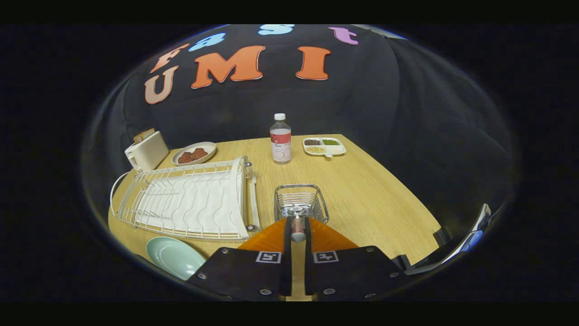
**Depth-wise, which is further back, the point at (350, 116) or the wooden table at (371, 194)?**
The point at (350, 116), it's more distant.

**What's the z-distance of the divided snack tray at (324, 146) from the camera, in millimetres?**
Somewhere near 555 millimetres.

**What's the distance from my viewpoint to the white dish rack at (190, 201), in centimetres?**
It's 31.6 centimetres away.

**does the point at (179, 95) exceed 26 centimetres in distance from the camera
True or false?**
true

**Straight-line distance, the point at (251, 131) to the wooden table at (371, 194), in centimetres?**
Around 62.1 centimetres, point to point.

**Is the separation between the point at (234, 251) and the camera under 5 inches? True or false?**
true

